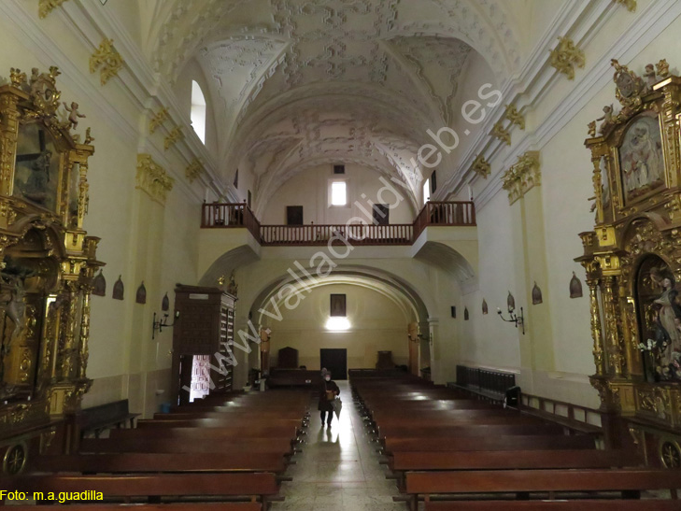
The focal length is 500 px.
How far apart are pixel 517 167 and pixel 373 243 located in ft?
24.5

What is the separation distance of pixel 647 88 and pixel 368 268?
471 inches

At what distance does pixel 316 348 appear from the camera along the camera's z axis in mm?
27533

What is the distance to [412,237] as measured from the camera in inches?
672

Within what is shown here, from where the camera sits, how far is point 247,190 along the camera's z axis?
64.8ft

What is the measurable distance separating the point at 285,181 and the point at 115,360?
15.5 metres

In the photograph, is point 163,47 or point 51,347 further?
point 163,47

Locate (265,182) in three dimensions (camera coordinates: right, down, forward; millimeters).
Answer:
(-3242, -3161, 21613)

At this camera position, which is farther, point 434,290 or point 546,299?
point 434,290

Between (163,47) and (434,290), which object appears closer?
(163,47)

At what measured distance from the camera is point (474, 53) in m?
13.2

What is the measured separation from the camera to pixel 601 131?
659cm

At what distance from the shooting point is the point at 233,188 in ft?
55.3

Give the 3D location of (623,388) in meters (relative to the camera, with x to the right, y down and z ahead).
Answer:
(3.47, 1.63, 6.10)

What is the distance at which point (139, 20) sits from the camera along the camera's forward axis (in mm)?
9277

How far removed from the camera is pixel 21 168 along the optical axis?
5.61 m

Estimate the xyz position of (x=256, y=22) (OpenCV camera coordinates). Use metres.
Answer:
(-2.07, -5.73, 12.26)

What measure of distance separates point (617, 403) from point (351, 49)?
11.2m

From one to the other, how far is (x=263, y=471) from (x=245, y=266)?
12.3 metres

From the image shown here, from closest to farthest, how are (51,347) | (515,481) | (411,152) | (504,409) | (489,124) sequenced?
(515,481), (51,347), (504,409), (489,124), (411,152)

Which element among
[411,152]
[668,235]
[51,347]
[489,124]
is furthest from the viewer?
[411,152]

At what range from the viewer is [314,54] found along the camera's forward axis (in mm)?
13938

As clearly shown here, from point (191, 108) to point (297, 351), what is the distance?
1665 cm
